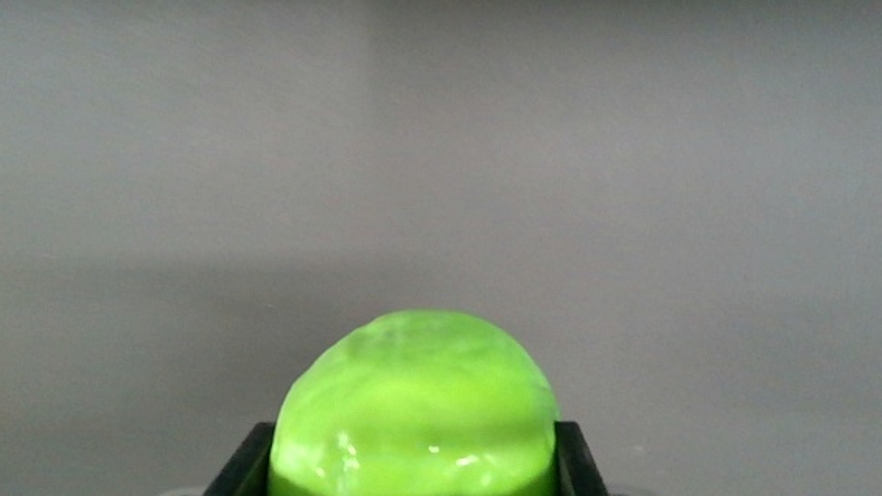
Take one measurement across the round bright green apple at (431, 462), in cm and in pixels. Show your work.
Actual size ≈ 6.0 cm
Endpoints: (271, 462), (553, 462)
Apparent size = 553 - 271 = 282 px
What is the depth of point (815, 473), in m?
0.449
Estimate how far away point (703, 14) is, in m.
0.398
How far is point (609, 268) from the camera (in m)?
0.428
